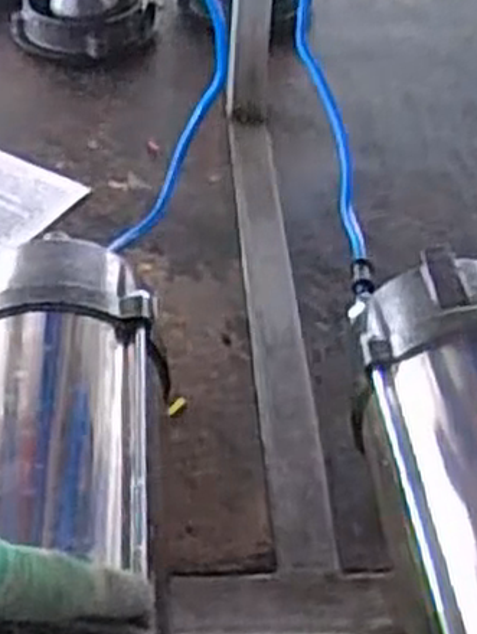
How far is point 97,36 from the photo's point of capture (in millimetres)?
971

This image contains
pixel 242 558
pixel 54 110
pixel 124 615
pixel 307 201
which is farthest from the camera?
pixel 54 110

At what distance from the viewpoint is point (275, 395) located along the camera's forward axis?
668mm

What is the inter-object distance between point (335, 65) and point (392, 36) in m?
0.09

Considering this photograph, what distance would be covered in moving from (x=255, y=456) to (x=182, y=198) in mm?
257

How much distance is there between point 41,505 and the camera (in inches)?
17.47

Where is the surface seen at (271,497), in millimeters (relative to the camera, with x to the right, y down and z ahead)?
(19, 104, 611)

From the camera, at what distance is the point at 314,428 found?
648mm

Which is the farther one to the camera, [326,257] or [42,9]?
[42,9]

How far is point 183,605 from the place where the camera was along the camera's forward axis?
0.55 meters

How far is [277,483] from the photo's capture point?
0.62 meters

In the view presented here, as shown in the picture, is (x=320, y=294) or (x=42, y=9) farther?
(x=42, y=9)

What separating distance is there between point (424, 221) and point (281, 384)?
0.22 meters

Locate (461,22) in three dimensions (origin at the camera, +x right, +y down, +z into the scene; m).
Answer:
(0.238, -0.313, 1.068)

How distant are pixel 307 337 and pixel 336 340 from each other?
0.02 metres

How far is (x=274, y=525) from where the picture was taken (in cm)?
59.6

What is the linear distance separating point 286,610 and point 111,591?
17.7 centimetres

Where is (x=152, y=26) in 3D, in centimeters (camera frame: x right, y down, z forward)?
(-8.6, -29.1, 99.3)

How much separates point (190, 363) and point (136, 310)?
136mm

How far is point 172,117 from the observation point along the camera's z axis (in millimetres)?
911

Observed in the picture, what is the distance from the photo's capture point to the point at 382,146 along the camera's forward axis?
2.919 feet

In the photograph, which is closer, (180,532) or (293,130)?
(180,532)

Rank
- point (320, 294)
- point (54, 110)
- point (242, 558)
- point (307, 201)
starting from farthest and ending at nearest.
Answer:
point (54, 110)
point (307, 201)
point (320, 294)
point (242, 558)
